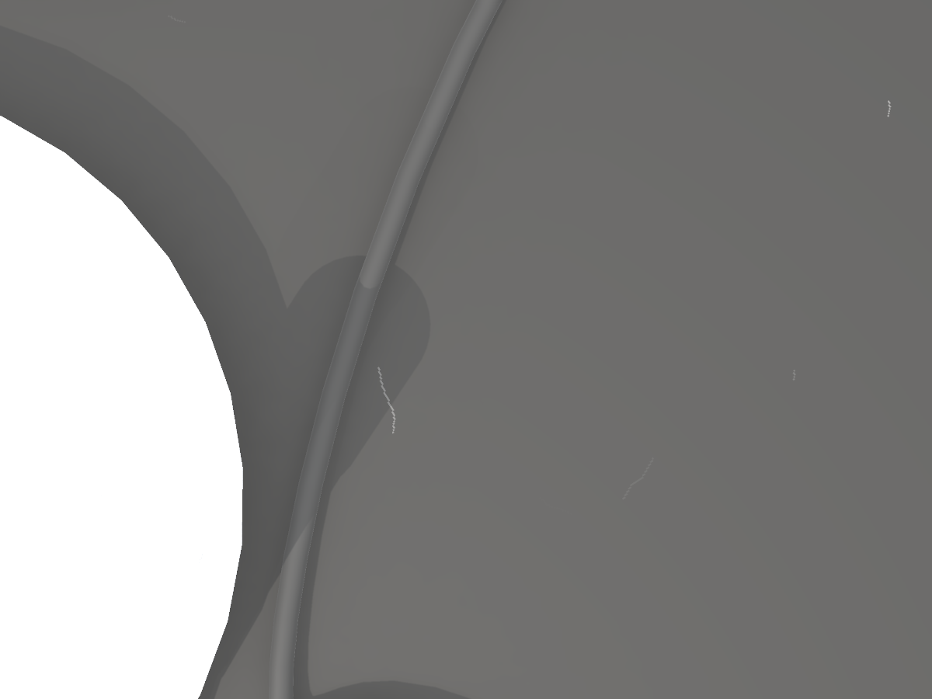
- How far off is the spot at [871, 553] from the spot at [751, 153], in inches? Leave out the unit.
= 4.4
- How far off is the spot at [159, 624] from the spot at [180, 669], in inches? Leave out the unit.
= 0.5
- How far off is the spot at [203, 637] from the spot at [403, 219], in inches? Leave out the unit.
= 4.7
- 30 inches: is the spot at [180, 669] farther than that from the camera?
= No
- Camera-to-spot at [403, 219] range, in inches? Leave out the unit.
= 17.2
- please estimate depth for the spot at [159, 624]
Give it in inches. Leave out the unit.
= 16.5
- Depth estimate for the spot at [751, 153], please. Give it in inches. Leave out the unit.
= 17.5
